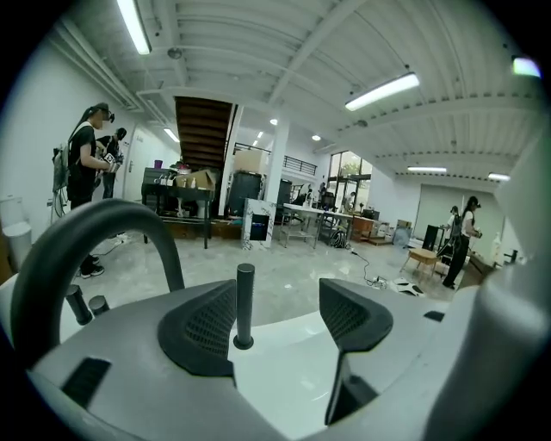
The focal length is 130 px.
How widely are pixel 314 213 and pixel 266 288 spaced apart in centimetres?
169.2

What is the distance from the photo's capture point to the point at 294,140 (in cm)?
716.7

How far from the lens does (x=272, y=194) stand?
243.0 cm

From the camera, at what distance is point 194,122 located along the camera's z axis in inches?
89.49

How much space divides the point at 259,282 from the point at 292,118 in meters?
2.972

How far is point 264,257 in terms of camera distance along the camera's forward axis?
1866mm

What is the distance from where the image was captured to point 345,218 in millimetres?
3002

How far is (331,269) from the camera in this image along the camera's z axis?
1822 millimetres

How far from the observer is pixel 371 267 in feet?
6.553

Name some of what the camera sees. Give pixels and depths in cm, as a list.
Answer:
- rod (244, 304): 19.3 cm

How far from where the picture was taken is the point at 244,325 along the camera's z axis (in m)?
0.198

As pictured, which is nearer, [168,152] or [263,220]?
[263,220]

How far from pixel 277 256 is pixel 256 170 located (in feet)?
8.385

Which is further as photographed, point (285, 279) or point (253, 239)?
point (253, 239)

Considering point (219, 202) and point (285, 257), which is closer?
point (285, 257)

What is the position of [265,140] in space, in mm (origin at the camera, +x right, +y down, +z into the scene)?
(-717, -4549, 6924)

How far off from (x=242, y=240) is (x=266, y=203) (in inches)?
28.29

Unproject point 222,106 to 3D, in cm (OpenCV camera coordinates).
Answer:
(-115.3, -234.4, 209.1)
